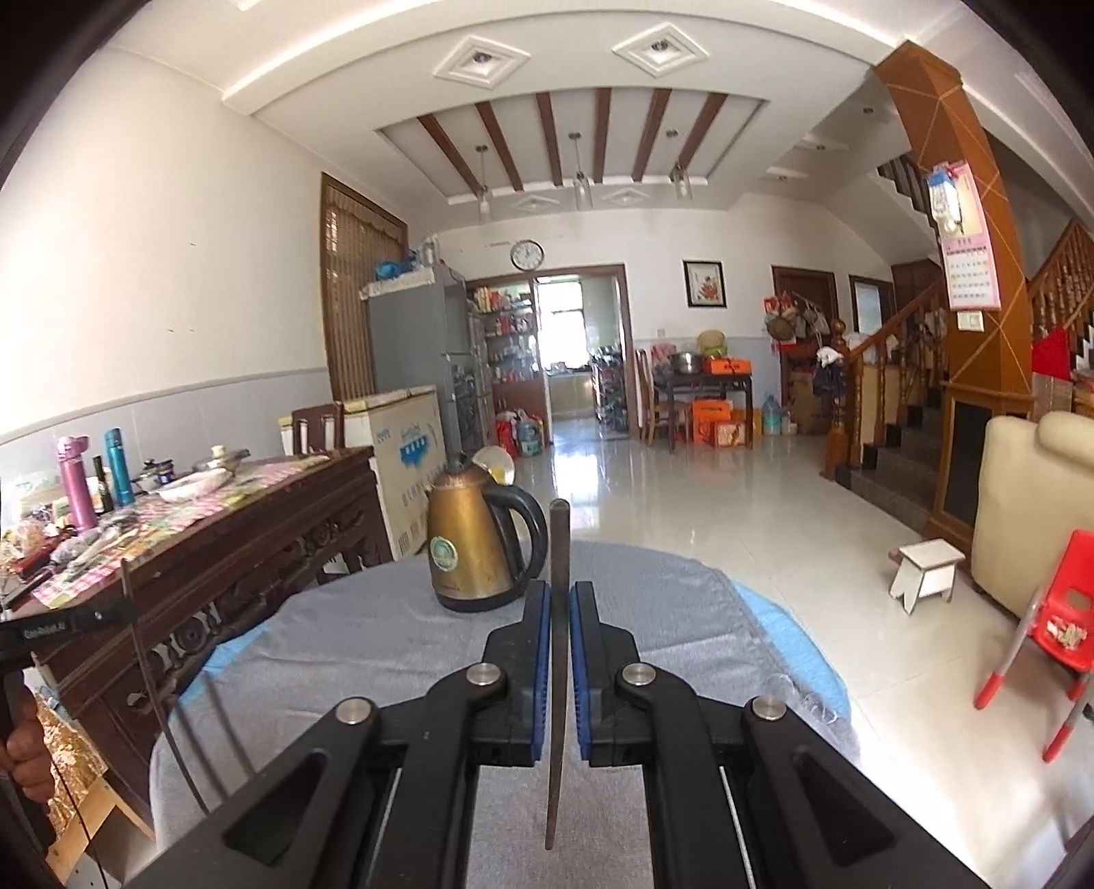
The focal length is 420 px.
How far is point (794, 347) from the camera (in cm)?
432.8
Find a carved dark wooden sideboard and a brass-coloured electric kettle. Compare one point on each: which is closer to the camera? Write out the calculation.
Carved dark wooden sideboard: pixel (218, 578), depth ≈ 51.9 cm
Brass-coloured electric kettle: pixel (476, 560), depth ≈ 61.0 cm
Depths: 51.9 < 61.0
Closer to the camera: carved dark wooden sideboard
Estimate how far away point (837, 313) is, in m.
4.162
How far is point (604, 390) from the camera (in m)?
5.154
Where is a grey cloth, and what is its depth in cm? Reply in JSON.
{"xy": [374, 634], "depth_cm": 57.4}
